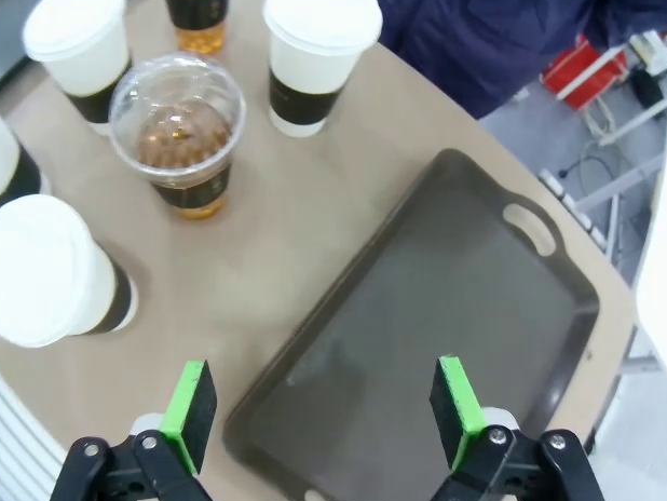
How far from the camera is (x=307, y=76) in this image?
29.4 centimetres

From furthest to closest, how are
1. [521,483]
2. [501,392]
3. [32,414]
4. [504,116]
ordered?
1. [504,116]
2. [501,392]
3. [32,414]
4. [521,483]

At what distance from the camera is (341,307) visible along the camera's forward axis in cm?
37.0

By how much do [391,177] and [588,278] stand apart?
310 mm

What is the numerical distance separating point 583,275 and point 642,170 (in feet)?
4.32

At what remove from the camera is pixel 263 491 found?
315 millimetres

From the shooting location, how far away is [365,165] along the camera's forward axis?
0.41 metres

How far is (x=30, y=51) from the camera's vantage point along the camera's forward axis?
7.96 inches

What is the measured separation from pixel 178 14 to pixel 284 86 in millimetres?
151

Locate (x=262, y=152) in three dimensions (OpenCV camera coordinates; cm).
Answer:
(-7.3, -10.1, 39.2)

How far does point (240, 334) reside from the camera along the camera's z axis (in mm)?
347

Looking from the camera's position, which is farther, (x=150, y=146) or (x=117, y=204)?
(x=117, y=204)

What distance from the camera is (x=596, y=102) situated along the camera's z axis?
1.98 meters

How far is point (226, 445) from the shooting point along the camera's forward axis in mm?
297

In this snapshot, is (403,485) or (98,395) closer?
(98,395)

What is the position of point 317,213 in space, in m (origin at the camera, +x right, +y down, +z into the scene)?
(-0.016, -0.037, 0.390)

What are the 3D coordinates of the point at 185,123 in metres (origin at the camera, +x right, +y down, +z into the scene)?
(-0.088, -0.076, 0.214)

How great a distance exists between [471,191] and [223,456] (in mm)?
384

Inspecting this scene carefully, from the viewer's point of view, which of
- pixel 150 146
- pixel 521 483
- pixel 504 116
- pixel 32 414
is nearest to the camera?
pixel 521 483

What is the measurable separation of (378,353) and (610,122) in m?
2.48

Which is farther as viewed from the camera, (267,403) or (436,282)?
(436,282)

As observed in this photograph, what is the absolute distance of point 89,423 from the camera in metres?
0.29

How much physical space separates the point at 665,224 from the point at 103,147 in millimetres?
896
